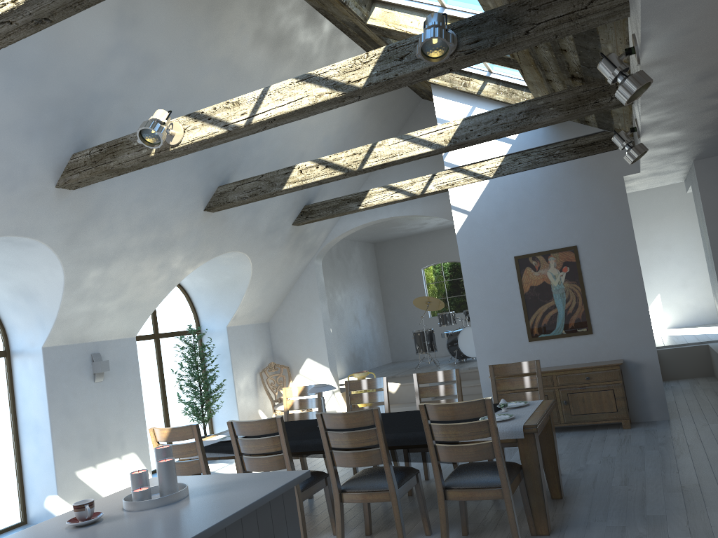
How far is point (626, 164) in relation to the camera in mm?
7090

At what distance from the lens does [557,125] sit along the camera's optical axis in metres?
7.41

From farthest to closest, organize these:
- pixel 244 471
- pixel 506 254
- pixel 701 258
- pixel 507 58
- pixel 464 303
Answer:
pixel 464 303 → pixel 701 258 → pixel 506 254 → pixel 507 58 → pixel 244 471

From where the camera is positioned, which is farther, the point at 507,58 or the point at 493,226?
the point at 493,226

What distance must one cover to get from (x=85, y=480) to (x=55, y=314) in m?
1.85

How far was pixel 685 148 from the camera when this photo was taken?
238 inches

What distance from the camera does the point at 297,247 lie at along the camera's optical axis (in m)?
9.52

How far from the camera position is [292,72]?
6706 millimetres

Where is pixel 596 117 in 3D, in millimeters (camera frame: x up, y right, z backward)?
(1639, 2563, -6714)

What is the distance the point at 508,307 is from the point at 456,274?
7004 mm

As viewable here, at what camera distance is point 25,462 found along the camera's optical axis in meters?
6.60

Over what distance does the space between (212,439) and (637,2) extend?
4.61 metres

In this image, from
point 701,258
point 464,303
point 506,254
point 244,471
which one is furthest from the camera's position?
point 464,303

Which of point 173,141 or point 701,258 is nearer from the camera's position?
point 173,141

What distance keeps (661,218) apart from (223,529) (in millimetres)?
12386

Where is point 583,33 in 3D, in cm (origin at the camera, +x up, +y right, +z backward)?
(166, 158, -438)

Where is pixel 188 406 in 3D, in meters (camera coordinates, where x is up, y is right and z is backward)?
(-2.03, -2.51, -9.14)

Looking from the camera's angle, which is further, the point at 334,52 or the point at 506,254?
the point at 506,254

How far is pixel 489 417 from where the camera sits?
3756mm

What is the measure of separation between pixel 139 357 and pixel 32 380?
193 centimetres

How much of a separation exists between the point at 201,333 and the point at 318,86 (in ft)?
18.2

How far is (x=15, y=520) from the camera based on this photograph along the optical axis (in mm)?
6497

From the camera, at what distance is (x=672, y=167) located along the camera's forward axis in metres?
7.02
